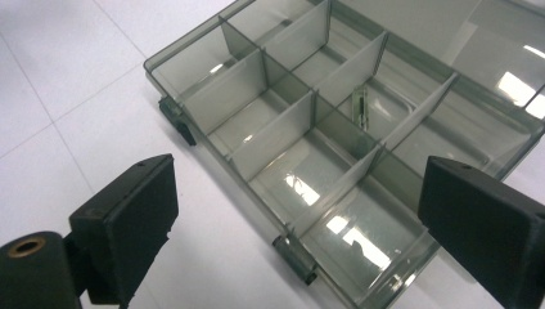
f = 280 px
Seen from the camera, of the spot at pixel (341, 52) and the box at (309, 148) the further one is the spot at pixel (341, 52).
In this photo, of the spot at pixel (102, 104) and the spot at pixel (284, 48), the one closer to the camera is the spot at pixel (284, 48).
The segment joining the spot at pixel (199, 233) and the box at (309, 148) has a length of 89 mm.
